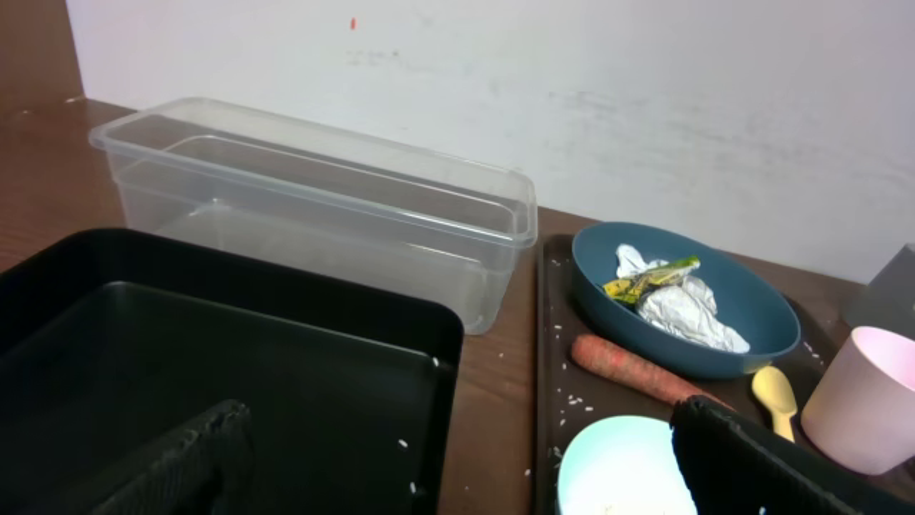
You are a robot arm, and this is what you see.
The axial distance from the jaws to the bowl at (754, 309) is 296 millimeters.
Looking down the gripper's axis, the fingertips are behind the carrot by 209 millimeters.
The Euclidean distance from the gripper fingertips to the cup is 347 millimeters.
The carrot lies to the gripper's right.
Projected onto the approach axis, the distance from the fingertips to the brown tray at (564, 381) comes to 199 millimeters.
In the left-right direction, the bowl at (754, 309) is displaced from the claw by 274 millimeters right.
